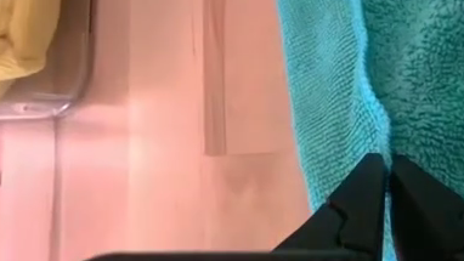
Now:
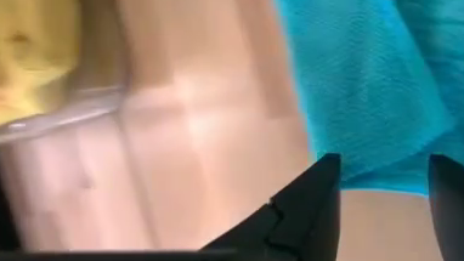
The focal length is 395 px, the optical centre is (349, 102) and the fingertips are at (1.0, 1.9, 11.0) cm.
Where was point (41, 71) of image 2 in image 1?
[8, 68]
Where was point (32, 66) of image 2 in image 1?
[2, 62]
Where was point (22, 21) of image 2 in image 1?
[8, 22]
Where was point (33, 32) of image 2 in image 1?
[13, 33]
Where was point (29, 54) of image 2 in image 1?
[4, 51]
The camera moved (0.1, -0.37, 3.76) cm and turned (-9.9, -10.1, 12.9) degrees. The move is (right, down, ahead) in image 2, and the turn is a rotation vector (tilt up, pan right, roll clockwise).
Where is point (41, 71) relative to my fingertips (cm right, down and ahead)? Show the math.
In image 1: (8, 68)
Lens distortion: small
Without the rotation = (8, 68) rotated by (9.9, 10.1, -12.9) degrees = (105, 69)
Parallax in x = 105 - 41 = 64 px
Pixels from centre = 105 - 349 = -244 px
Depth = (focal length * move right - pixels from centre * move ahead) / parallax = (395 * 0.1 - (-244) * 3.76) / 64 = (39.5 - (-917.44)) / 64 = 956.94 / 64 = 15.0 cm
Right of the camera ≈ -11.9 cm
Down from the camera ≈ -1.2 cm
From the fingertips = (right, down, depth) - fingertips = (-11.9, -1.2, 15.0) - (1.0, 1.9, 11.0) = (-12.9, -3.1, 4.0) cm
Between the fingers? no
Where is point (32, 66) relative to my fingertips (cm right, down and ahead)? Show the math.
In image 1: (2, 62)
Lens distortion: small
Without the rotation = (2, 62) rotated by (9.9, 10.1, -12.9) degrees = (98, 65)
Parallax in x = 98 - 32 = 66 px
Pixels from centre = 98 - 349 = -251 px
Depth = (focal length * move right - pixels from centre * move ahead) / parallax = (395 * 0.1 - (-251) * 3.76) / 66 = (39.5 - (-943.76)) / 66 = 983.26 / 66 = 14.9 cm
Right of the camera ≈ -12.2 cm
Down from the camera ≈ -1.4 cm
From the fingertips = (right, down, depth) - fingertips = (-12.2, -1.4, 14.9) - (1.0, 1.9, 11.0) = (-13.2, -3.3, 3.9) cm
Between the fingers? no
